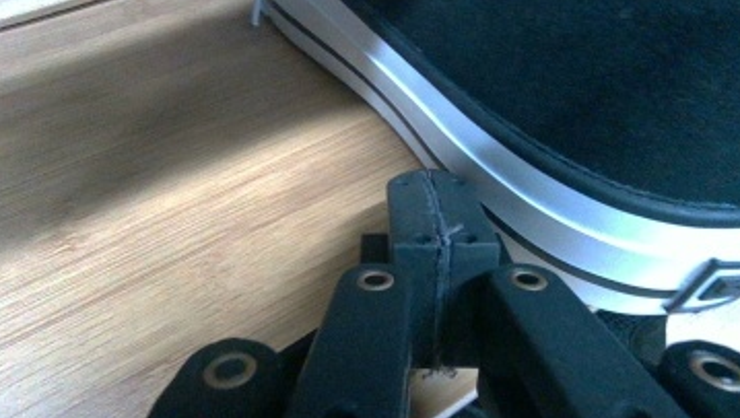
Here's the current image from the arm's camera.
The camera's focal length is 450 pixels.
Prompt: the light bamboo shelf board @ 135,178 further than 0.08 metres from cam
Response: Yes

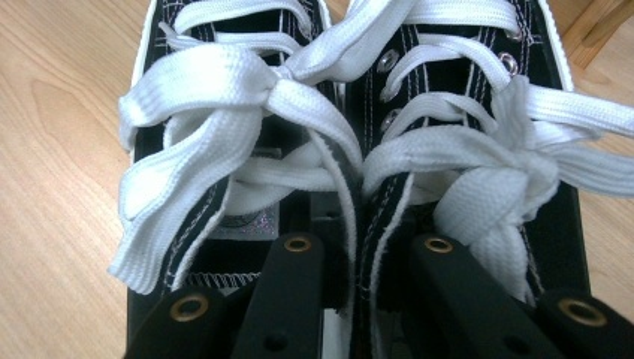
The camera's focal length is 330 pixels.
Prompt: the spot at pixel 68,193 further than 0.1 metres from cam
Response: Yes

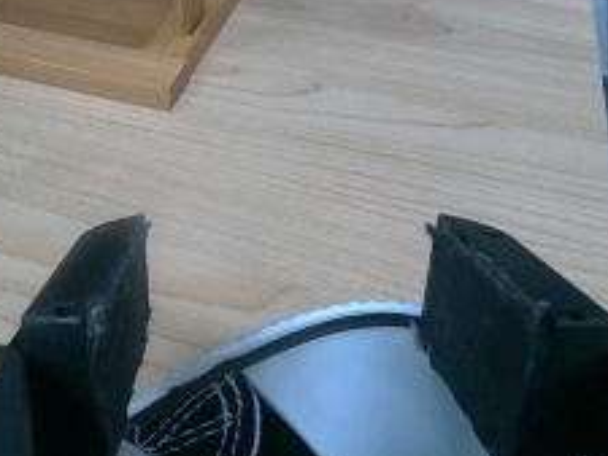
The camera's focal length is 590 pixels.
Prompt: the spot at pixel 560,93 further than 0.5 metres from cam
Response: No

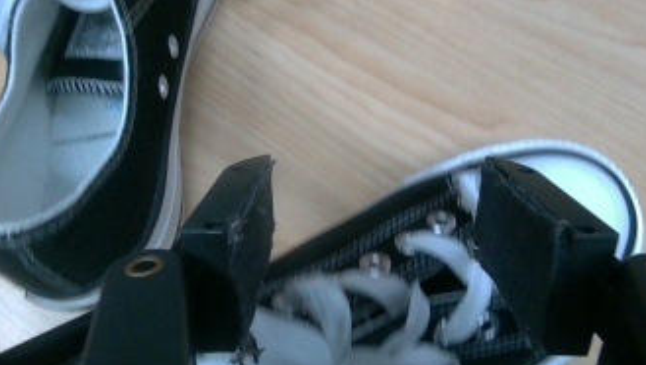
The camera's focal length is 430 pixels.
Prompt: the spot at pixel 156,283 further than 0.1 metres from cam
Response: No

